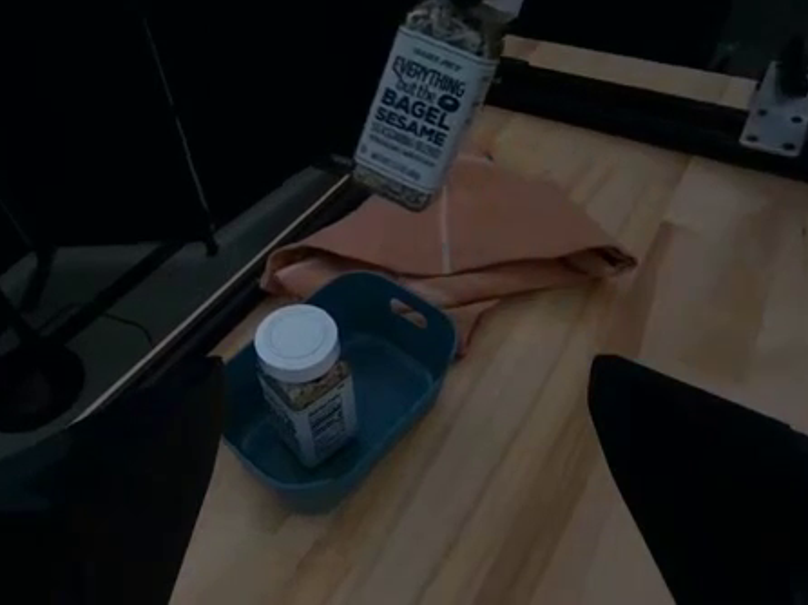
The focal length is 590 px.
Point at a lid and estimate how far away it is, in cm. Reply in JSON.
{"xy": [296, 336], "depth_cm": 31.3}
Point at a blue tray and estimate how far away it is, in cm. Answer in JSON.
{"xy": [397, 352], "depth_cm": 43.0}
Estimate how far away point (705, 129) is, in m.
0.607
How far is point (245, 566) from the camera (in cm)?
33.9
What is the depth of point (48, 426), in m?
1.404
